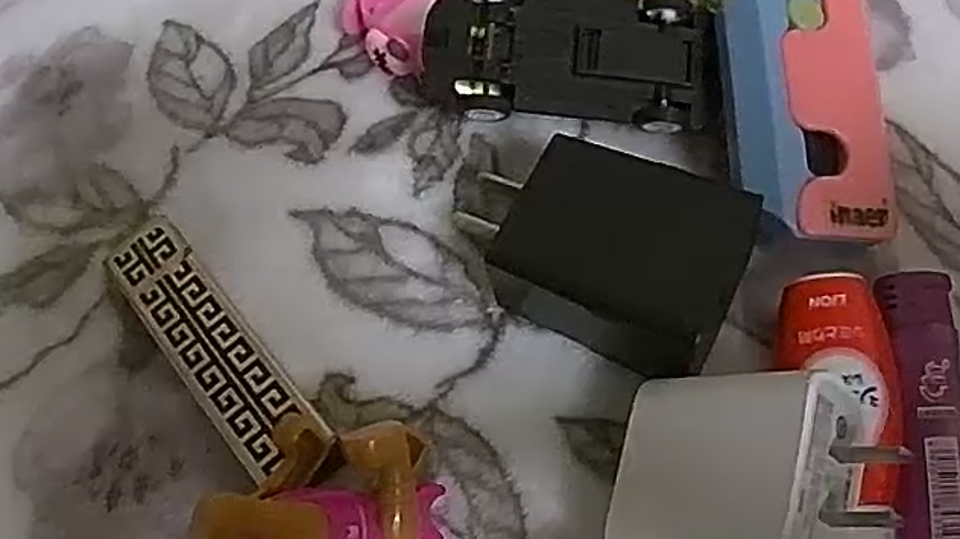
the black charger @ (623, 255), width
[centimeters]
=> 5.4 cm
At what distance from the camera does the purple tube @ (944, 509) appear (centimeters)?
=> 18.6 cm
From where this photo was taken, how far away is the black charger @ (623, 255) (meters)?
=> 0.196 m
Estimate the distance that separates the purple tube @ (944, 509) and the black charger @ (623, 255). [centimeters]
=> 9.1 cm
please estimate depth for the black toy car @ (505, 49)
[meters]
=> 0.221 m
